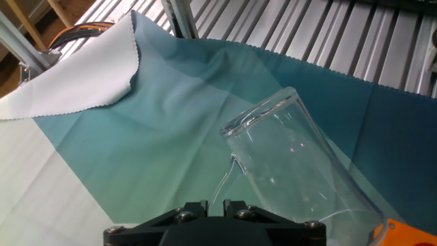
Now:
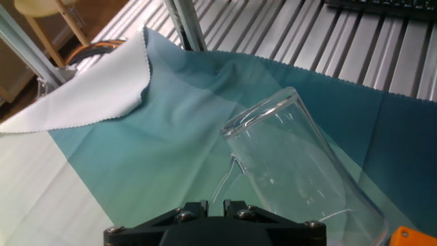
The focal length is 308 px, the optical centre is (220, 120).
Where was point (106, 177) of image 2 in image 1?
[96, 167]
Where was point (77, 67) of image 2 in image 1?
[61, 50]
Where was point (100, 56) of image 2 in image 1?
[85, 39]
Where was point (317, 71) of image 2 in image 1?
[308, 61]
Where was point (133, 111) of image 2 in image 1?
[122, 98]
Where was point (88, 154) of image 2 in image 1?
[77, 143]
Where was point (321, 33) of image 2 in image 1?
[313, 21]
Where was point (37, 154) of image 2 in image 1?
[23, 142]
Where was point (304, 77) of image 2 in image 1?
[296, 67]
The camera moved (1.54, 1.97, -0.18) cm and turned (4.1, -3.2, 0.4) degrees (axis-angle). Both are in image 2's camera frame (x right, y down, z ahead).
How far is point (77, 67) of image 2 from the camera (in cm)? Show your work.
Match in image 1: (61, 50)
Lens distortion: small
Without the rotation = (61, 50) rotated by (-4.1, 3.2, -0.4) degrees = (84, 75)
Shift in y = 75 - 67 = 8 px, too small to triangulate
Estimated depth ≈ 67.7 cm
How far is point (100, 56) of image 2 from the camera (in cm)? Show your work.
Match in image 1: (85, 39)
Lens distortion: small
Without the rotation = (85, 39) rotated by (-4.1, 3.2, -0.4) degrees = (106, 65)
Shift in y = 65 - 56 = 9 px, too small to triangulate
Estimated depth ≈ 68.3 cm
